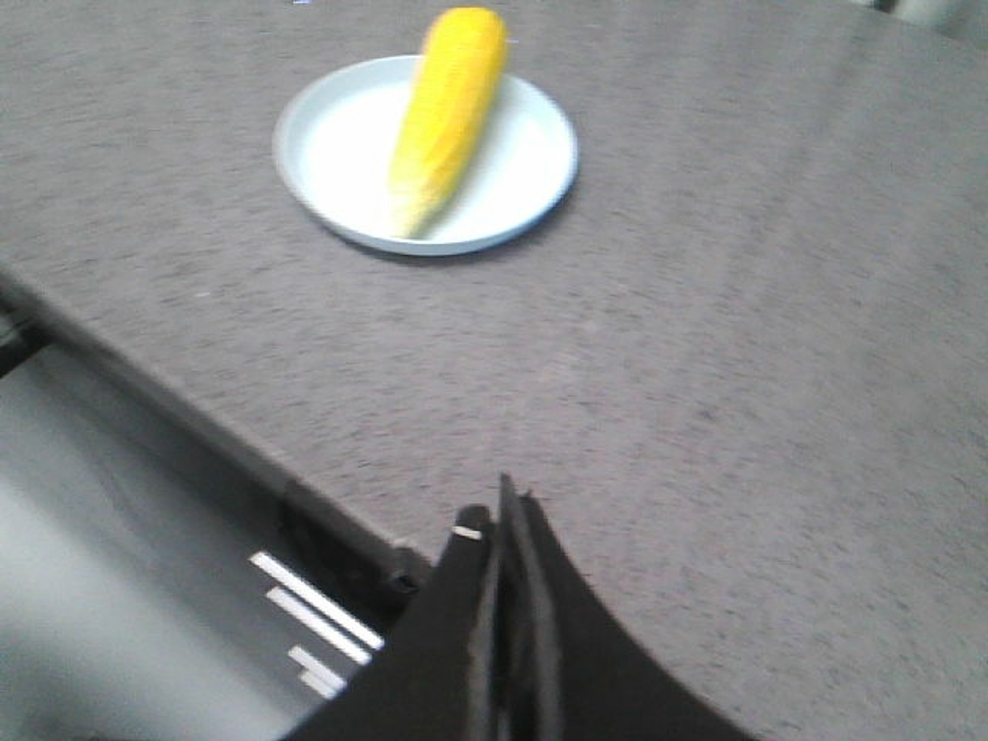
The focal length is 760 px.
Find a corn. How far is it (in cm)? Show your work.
Location: (465, 50)
Opposite edges: (406, 111), (478, 133)
Size in the image = sqrt((478 - 406)^2 + (133 - 111)^2) = 75 px
Physical size ≈ 4.5 cm
Distance = focal length * physical size / size in the image = 760 * 4.5 / 75 = 45.6 cm
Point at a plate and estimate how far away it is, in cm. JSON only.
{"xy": [337, 130], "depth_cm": 49.9}
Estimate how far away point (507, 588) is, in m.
0.091
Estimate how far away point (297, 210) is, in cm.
45.9
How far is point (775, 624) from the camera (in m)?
0.331
